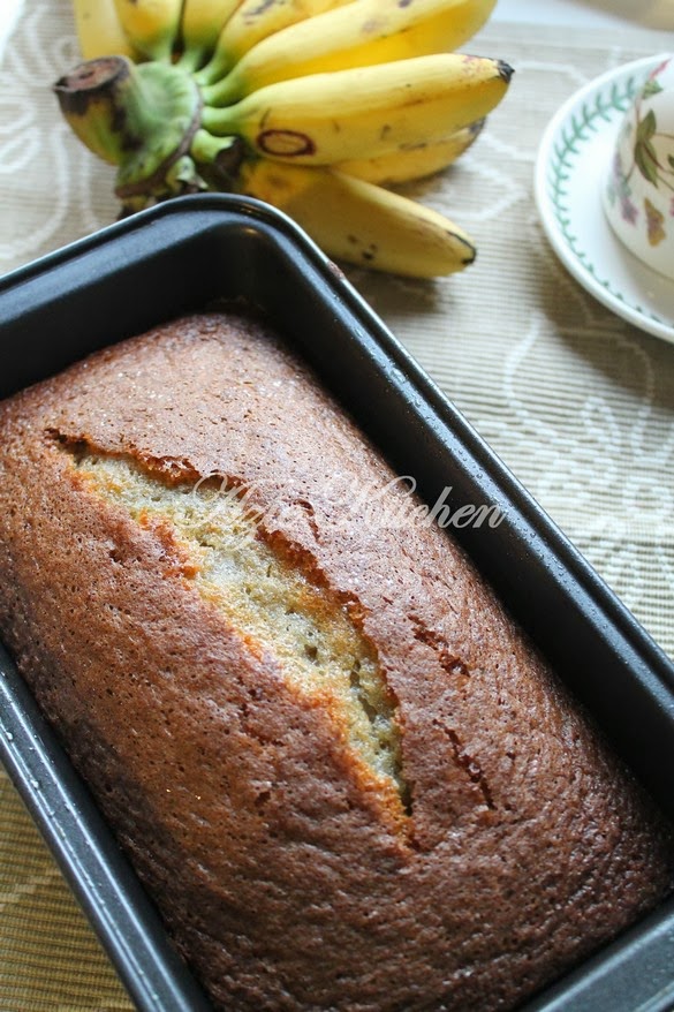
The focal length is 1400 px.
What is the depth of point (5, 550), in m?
0.395
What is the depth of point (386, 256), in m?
0.482
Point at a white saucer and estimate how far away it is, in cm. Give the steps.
Pixel: (583, 205)
Edges: (576, 92), (625, 318)
Apparent size = √((625 - 576)² + (318 - 92)²) = 231 px
True size ≈ 8.5 cm
Depth = focal length × true size / apparent size = 1400 × 8.5 / 231 = 51.5 cm
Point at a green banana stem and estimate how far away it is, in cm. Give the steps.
Pixel: (136, 122)
Edges: (85, 62), (192, 189)
Apparent size = √((192 - 85)² + (189 - 62)²) = 166 px
True size ≈ 5.3 cm
Depth = focal length × true size / apparent size = 1400 × 5.3 / 166 = 44.7 cm
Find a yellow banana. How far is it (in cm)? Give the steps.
Pixel: (363, 108)
Edges: (206, 129), (508, 81)
Apparent size = √((508 - 206)² + (129 - 81)²) = 306 px
True size ≈ 9.8 cm
Depth = focal length × true size / apparent size = 1400 × 9.8 / 306 = 44.8 cm
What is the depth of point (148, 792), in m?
0.364
